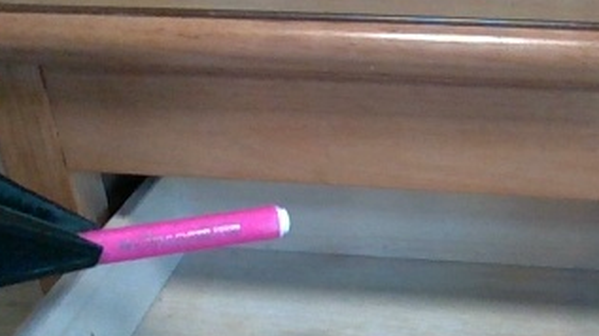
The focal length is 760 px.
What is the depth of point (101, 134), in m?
0.389
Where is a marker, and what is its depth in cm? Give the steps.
Location: (188, 229)
Edge pixels: (100, 247), (289, 219)
Span in the image = √((289 − 100)² + (247 − 219)²) = 191 px
Physical span ≈ 7.6 cm
Distance from the camera = focal length × physical span ÷ span in the image = 760 × 7.6 ÷ 191 = 30.2 cm
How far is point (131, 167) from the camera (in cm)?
39.9
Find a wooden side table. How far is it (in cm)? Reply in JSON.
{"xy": [450, 38], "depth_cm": 32.8}
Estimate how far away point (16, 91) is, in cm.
37.9
